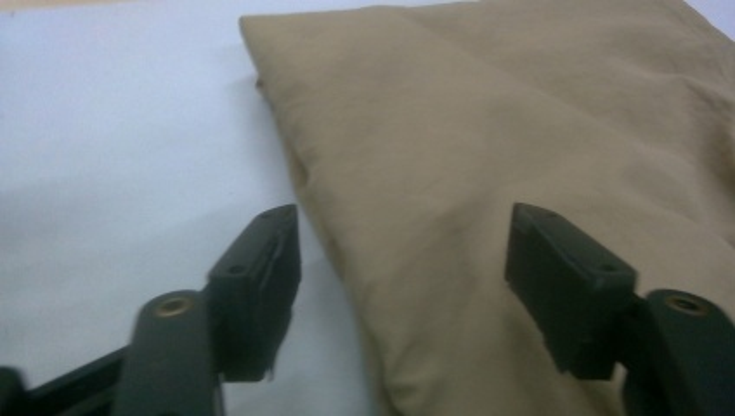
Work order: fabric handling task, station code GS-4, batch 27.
Query: is point 331,245 nearer to camera compared to point 576,18
Result: yes
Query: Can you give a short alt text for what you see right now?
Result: A piece of tan fabric lies on a pale surface between two dark gripper fingers.
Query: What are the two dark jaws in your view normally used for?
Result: Gripping and holding objects
Query: What's the camera's distance to the garment located at 486,172, in millimetres? Roughly is fine. Number only.
Result: 106
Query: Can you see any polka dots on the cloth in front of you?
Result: No, the cloth looks plain.
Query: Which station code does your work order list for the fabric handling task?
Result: The work order lists station code GS-4.
Query: Point 621,224 — depth, in millimetres? Roughly is fine. Number only.
Result: 101
